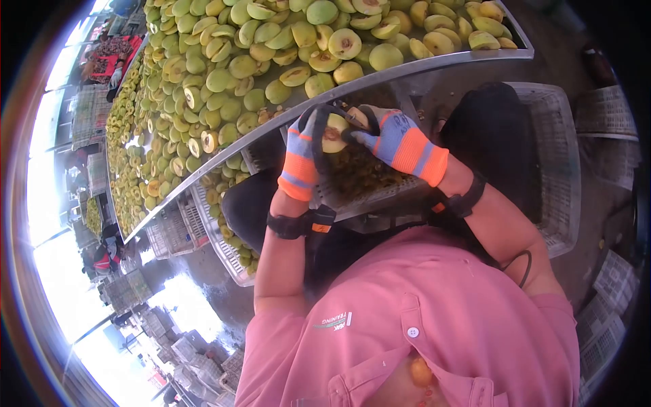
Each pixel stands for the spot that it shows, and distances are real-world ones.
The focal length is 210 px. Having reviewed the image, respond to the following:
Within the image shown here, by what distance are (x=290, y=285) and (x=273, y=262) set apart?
0.065 metres

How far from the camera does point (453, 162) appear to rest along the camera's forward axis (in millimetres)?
239

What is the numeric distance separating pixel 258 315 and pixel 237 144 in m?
0.347

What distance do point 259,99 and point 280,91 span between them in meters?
0.059

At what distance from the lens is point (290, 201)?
28.8 centimetres

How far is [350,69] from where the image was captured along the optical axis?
30.5 centimetres

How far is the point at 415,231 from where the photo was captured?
0.355 m

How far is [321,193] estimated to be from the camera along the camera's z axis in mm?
656

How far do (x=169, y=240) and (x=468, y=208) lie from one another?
58.35 inches

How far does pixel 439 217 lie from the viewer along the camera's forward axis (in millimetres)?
346

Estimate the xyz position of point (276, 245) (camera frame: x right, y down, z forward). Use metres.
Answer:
(-0.086, 0.048, 0.318)

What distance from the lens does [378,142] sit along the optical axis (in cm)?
25.9

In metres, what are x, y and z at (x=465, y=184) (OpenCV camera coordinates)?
(0.179, -0.042, 0.233)

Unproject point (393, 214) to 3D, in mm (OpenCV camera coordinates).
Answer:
(243, -2, 782)

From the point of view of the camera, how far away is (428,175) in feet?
0.804

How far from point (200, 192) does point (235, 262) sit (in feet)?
1.117

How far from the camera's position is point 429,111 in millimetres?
651
